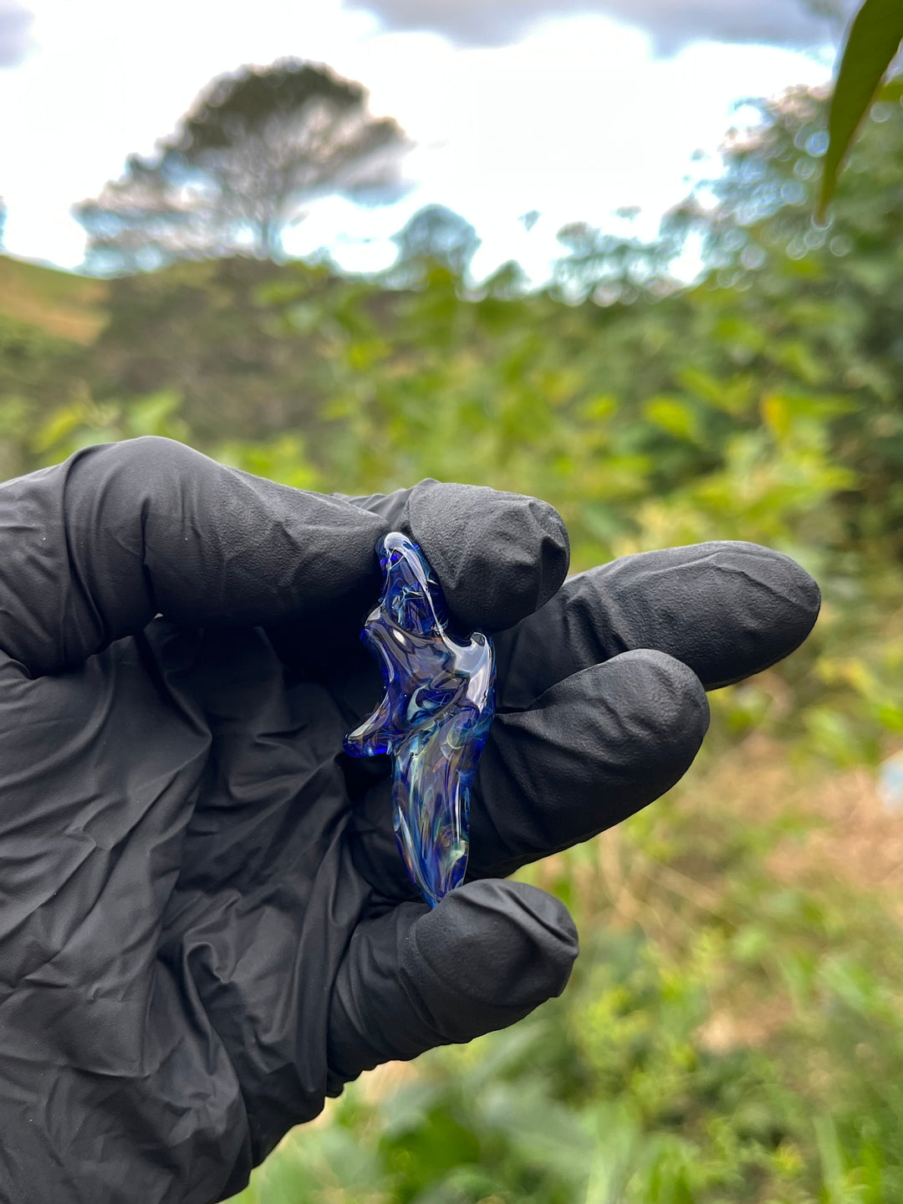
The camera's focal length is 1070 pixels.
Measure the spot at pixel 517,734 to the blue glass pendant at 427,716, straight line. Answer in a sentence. I get 13 millimeters.
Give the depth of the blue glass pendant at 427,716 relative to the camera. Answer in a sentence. It's about 158 millimeters away.
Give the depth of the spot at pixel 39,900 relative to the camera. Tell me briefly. Depth: 143 millimeters.
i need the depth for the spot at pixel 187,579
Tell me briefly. Depth: 154 millimeters.
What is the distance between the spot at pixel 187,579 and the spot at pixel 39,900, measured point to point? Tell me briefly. Around 48 millimeters.
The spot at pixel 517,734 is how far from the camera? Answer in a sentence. It's roughly 157 millimeters from the lens.
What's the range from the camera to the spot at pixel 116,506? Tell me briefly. About 154 millimeters.
